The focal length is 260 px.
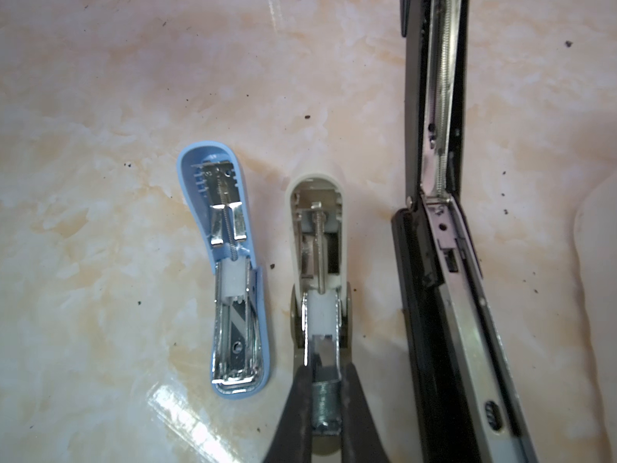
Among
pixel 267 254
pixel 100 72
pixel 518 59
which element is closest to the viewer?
pixel 267 254

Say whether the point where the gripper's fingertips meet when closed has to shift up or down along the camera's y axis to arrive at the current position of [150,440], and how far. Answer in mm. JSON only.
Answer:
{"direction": "down", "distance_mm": 38}

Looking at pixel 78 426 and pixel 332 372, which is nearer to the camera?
pixel 332 372

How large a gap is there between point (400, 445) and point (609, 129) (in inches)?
9.14

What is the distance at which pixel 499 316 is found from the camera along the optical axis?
0.13m

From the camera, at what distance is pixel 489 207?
150 mm

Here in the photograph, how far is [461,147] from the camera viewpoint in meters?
0.12

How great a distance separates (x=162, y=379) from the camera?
0.13m

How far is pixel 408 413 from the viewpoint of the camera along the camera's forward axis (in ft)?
0.38

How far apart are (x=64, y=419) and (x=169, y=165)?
138mm

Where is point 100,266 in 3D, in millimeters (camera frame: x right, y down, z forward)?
(-121, 19, 158)

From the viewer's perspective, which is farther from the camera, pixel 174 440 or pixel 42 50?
pixel 42 50

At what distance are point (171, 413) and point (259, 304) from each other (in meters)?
0.06

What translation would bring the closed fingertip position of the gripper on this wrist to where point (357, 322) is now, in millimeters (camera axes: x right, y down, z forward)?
(21, -7, 38)

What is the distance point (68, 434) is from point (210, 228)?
0.11 m

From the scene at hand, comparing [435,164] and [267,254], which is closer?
[435,164]

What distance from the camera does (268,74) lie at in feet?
0.70

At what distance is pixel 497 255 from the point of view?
0.454 ft

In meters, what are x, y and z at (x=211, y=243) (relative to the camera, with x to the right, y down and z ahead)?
(-0.048, 0.006, 0.132)

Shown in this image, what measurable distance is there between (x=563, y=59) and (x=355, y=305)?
250 mm

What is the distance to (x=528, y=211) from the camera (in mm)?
147

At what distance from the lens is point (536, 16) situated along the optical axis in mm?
217

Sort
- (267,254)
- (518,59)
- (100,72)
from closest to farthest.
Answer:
(267,254)
(518,59)
(100,72)

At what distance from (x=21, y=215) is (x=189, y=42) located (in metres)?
0.18

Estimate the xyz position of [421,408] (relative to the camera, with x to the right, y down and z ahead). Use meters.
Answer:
(0.050, 0.073, 0.111)

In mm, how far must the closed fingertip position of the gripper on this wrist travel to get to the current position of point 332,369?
10

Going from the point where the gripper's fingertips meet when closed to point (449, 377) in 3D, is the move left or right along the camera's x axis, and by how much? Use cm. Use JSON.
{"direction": "right", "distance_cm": 5.3}
